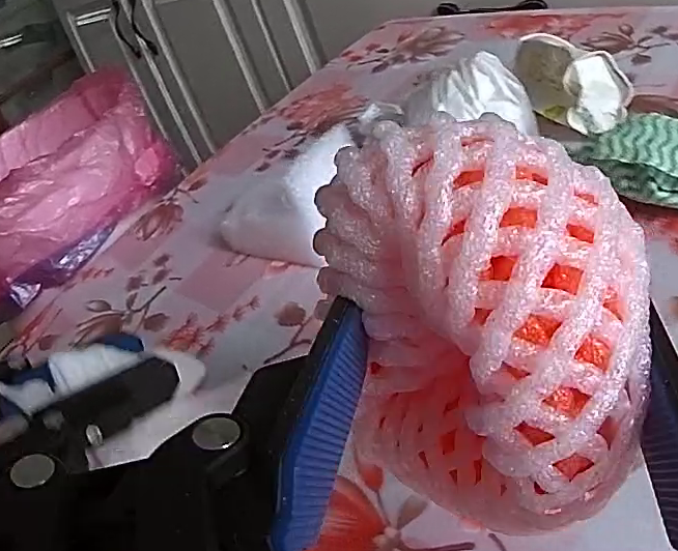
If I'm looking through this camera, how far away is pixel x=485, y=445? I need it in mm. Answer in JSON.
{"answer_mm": 94}
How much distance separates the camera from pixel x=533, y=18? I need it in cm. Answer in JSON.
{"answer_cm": 52}
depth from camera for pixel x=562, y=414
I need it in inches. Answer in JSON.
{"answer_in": 3}
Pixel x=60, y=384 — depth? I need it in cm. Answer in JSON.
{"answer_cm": 21}
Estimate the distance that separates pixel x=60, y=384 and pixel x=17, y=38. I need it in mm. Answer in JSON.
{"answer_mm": 1535}
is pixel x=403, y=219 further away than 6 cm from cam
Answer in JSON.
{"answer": true}
